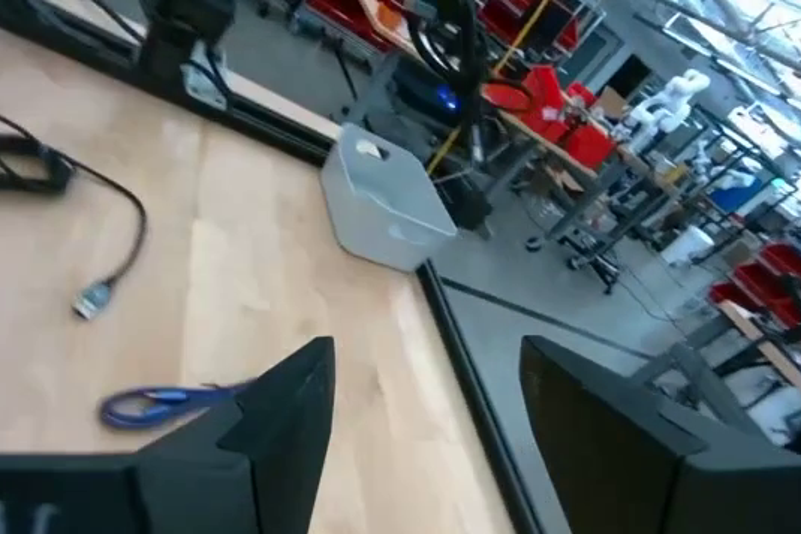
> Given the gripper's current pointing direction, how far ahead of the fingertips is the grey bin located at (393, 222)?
~0.439 metres
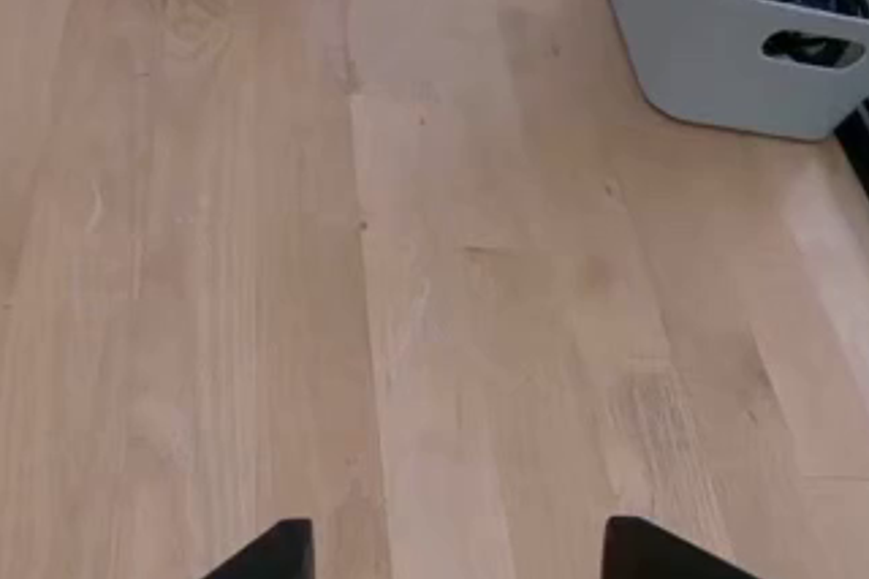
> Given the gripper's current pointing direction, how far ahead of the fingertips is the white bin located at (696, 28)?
~0.398 metres
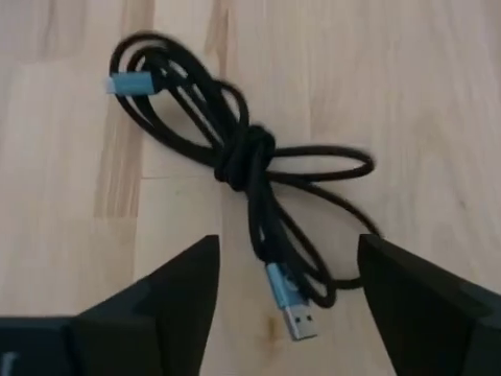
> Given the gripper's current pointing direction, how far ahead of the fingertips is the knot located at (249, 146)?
~0.053 metres
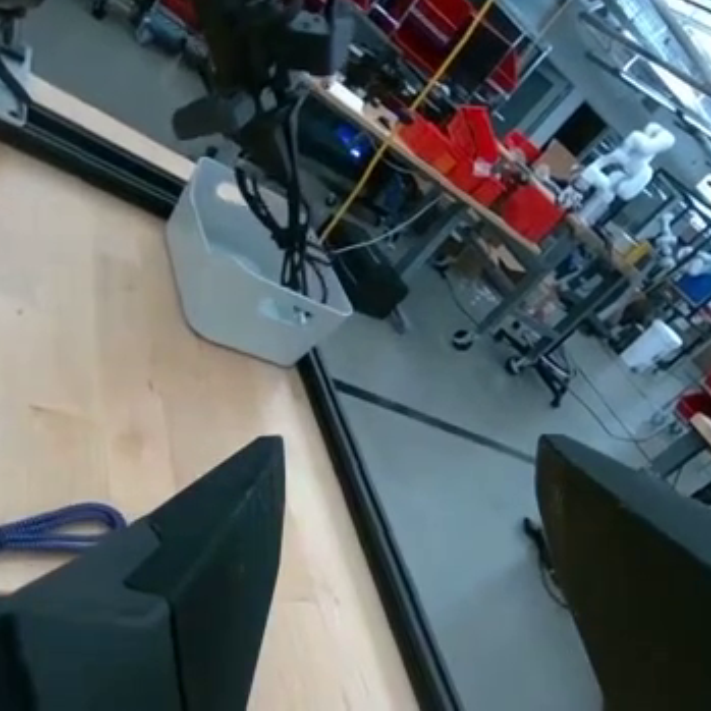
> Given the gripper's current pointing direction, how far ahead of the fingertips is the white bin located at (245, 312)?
~0.422 metres
